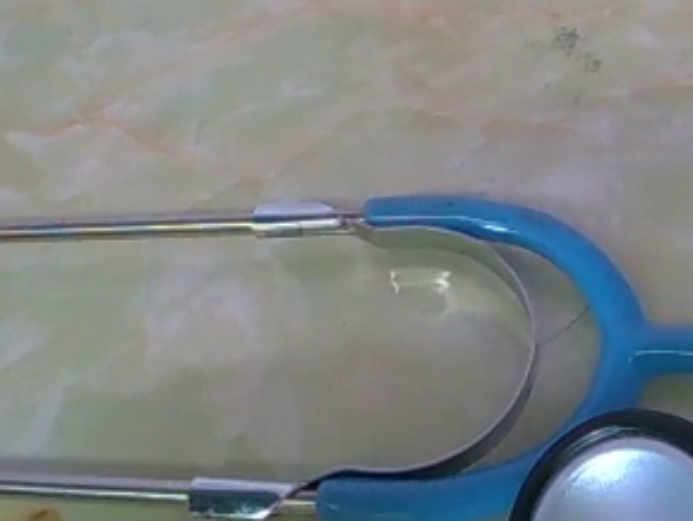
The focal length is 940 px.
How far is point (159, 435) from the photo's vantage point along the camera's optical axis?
19.1 centimetres

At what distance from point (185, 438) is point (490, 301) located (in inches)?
2.51

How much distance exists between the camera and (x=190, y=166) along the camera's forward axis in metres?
0.232

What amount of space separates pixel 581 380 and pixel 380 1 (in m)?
0.129

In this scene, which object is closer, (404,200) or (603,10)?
(404,200)

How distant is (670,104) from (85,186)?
0.141m

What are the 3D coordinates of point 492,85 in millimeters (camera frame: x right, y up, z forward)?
(36, 43, 226)

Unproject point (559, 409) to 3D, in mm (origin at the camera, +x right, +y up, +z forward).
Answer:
(39, -28, 171)

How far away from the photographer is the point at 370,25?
0.821 ft

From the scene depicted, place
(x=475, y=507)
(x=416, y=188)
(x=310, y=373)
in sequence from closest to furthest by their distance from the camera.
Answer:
(x=475, y=507)
(x=310, y=373)
(x=416, y=188)

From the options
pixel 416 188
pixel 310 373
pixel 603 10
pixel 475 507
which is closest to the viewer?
pixel 475 507

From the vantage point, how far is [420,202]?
0.204m

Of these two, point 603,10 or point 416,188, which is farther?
point 603,10

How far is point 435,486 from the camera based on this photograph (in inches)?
6.57

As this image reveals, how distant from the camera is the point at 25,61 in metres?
0.271

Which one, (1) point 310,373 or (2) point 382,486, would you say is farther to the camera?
(1) point 310,373

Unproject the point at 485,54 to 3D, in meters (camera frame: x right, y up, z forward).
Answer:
(0.035, 0.052, 0.233)

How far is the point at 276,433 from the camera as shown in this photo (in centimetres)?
18.4

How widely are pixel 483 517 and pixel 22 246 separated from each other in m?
0.127

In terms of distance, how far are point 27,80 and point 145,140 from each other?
47 mm

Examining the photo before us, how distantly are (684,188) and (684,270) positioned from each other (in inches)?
0.86

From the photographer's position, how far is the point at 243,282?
0.682 feet

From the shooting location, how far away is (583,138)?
0.209m
